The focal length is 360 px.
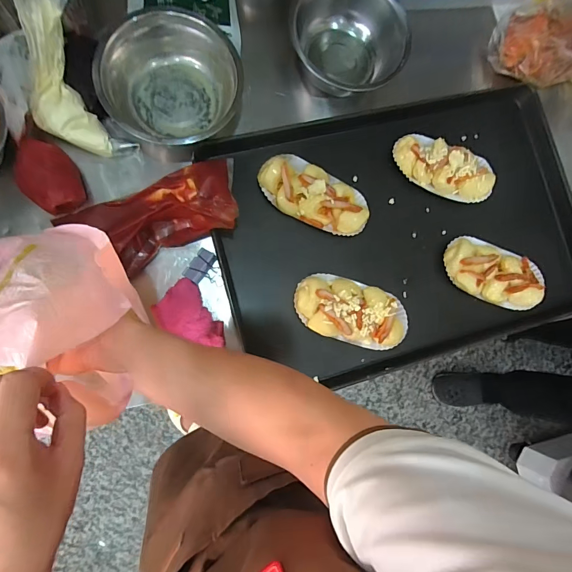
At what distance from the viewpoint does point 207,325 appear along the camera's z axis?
50.6 centimetres

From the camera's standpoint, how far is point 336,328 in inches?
20.73

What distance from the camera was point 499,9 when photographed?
0.73 meters

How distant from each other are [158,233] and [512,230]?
633mm

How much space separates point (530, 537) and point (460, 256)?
18.62 inches

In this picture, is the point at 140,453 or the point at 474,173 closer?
the point at 474,173

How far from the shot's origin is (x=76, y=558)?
48.38 inches

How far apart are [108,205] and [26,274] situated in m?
0.19

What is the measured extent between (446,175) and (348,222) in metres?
0.19

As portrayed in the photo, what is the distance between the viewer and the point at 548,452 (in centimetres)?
129.9

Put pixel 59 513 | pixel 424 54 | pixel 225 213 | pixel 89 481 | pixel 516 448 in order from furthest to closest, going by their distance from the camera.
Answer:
1. pixel 516 448
2. pixel 89 481
3. pixel 424 54
4. pixel 225 213
5. pixel 59 513

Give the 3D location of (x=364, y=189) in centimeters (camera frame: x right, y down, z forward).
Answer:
(13.1, -16.2, 59.7)

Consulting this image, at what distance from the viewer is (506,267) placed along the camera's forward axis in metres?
0.59

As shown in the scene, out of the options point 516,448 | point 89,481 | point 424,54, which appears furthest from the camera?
point 516,448

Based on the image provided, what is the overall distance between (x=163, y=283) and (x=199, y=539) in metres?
0.32

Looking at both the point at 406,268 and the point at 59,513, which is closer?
the point at 59,513

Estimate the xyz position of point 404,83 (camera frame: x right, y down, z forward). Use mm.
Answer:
(261, -445, 786)

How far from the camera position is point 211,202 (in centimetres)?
48.8

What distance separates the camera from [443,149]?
23.28 inches

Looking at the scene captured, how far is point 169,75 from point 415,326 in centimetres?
56.5

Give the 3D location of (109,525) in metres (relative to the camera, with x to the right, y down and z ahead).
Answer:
(-0.611, 0.831, 1.241)

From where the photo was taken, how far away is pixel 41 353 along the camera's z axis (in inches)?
10.36

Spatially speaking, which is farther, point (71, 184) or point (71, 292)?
point (71, 184)
